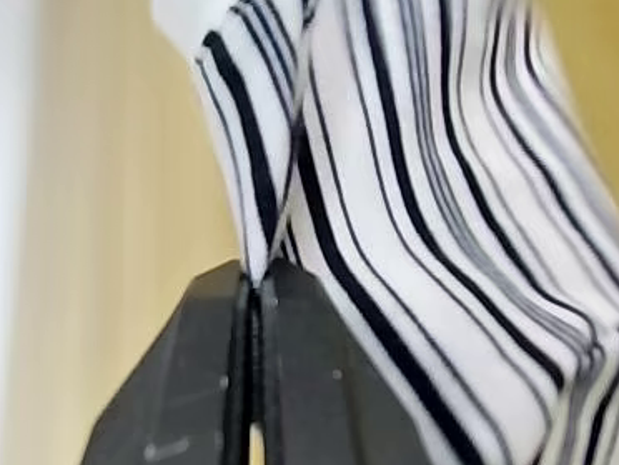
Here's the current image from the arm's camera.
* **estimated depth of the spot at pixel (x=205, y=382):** 6.3 cm.
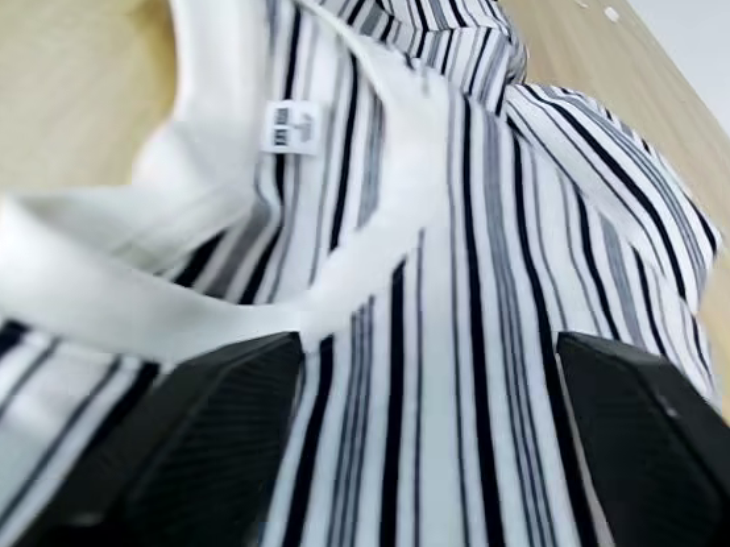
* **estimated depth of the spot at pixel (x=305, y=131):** 15.4 cm.
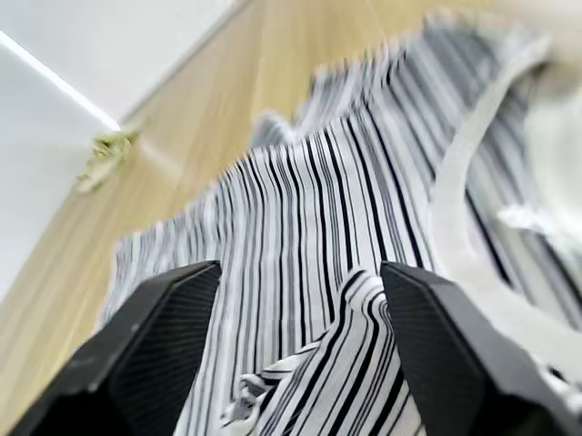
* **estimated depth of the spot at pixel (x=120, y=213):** 45.0 cm.
